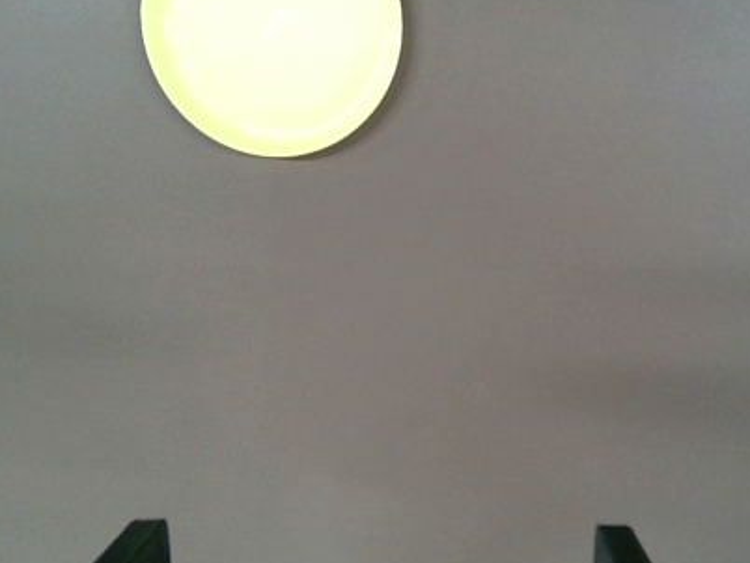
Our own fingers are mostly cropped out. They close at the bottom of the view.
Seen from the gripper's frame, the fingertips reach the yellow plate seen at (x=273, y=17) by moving 104 mm left, 207 mm up and 383 mm forward.
